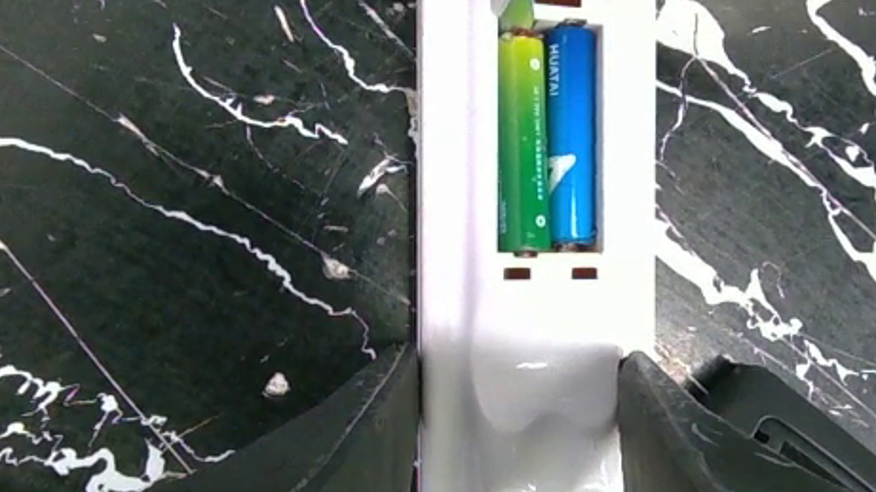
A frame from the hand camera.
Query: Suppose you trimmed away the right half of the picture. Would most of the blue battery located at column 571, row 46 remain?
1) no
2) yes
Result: 1
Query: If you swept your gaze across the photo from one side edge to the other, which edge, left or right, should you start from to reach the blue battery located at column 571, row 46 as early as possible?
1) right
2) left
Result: 1
